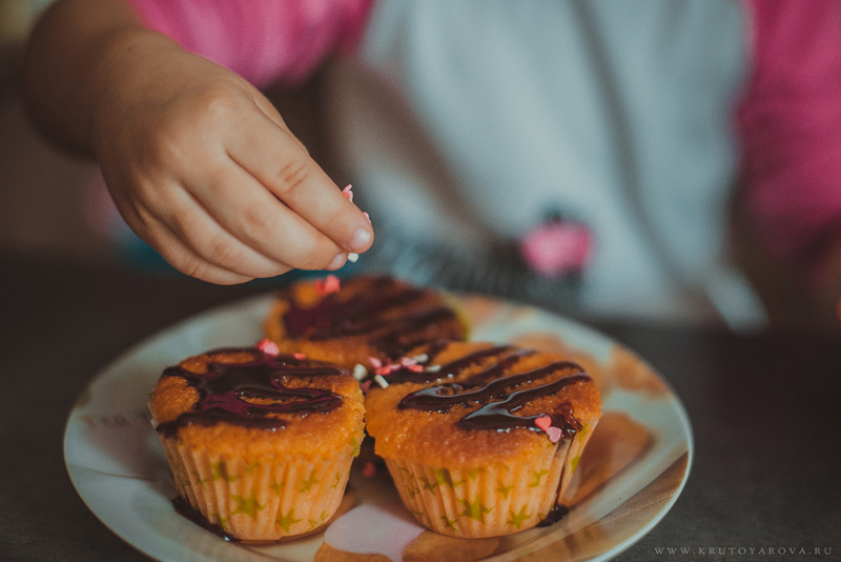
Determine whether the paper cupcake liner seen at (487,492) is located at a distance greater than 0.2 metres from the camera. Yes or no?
Yes.
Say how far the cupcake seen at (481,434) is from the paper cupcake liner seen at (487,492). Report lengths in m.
0.018 metres.
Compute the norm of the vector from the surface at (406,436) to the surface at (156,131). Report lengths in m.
0.114 metres.
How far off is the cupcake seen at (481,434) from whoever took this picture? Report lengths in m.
0.246 metres.
